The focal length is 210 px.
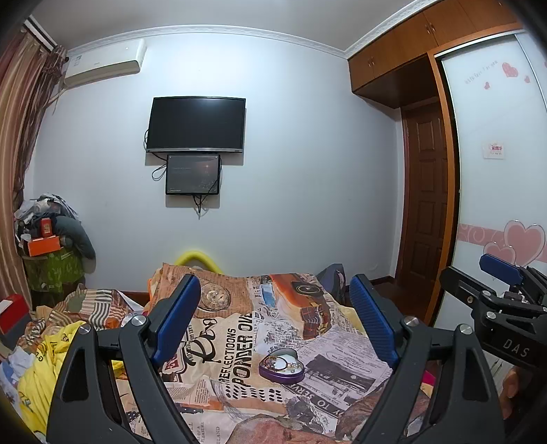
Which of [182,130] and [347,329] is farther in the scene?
[182,130]

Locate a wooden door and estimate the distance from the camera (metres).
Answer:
[428,204], 1.680 metres

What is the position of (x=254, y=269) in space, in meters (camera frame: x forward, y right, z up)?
(1.705, -0.153, -0.386)

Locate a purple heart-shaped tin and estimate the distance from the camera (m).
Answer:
[282, 366], 0.404 m

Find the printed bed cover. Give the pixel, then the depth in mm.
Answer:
[330,369], 397 mm

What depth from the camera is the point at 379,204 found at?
2009mm

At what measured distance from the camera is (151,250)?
1444mm

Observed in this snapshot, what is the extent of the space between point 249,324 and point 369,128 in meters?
2.078

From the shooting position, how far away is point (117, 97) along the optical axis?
1174mm

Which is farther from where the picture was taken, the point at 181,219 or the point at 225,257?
the point at 225,257

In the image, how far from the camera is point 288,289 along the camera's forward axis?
924 millimetres

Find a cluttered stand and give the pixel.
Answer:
(48, 253)

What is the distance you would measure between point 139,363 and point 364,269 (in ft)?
7.527

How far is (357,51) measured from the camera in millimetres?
1498

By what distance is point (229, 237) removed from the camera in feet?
5.290

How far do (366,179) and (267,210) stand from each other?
1.041m

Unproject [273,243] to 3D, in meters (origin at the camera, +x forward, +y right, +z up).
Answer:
(1.721, 0.000, -0.173)

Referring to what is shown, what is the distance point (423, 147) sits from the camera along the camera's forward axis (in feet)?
5.463

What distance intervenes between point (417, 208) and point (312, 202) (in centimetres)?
113.5

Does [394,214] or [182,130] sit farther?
[394,214]

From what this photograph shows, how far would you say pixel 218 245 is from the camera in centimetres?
159.4
